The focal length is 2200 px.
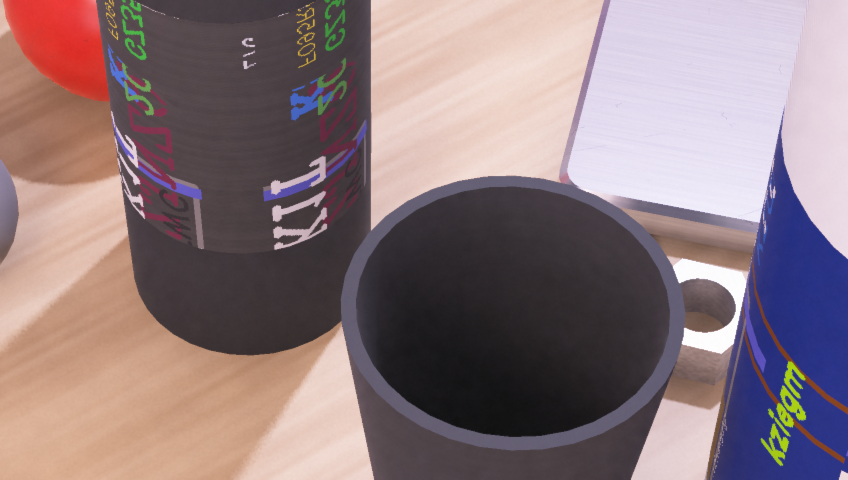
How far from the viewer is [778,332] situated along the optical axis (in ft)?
1.31

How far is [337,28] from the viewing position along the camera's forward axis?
0.47 m

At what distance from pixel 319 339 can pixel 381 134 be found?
69 mm

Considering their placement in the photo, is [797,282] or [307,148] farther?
[307,148]

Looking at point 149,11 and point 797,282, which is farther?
point 149,11

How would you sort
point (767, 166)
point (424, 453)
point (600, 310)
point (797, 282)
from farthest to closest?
point (767, 166) → point (600, 310) → point (424, 453) → point (797, 282)

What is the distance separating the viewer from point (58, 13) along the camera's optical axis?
0.55 meters

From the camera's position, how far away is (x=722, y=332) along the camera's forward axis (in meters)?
0.53

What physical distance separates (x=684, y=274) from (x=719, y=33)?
0.09 meters

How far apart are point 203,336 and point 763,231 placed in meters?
0.18

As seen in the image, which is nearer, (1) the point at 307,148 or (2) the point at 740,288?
(1) the point at 307,148

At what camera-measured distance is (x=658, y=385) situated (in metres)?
0.42

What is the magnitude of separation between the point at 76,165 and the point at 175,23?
0.438 feet

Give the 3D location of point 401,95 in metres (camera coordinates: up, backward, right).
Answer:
(0.039, -0.594, -0.006)

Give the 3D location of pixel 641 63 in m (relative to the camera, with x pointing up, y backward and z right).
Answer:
(0.047, -0.586, 0.058)

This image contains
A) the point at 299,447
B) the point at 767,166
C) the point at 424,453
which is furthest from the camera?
the point at 767,166

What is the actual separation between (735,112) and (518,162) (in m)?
0.06

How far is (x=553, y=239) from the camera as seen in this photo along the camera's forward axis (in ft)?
1.52

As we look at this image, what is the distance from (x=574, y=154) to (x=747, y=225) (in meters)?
0.05

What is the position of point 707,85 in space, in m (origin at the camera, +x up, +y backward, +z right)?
(0.041, -0.582, 0.075)

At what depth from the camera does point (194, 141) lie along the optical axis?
47.9 centimetres

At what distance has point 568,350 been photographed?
482 mm

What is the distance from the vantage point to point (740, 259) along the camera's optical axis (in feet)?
1.84
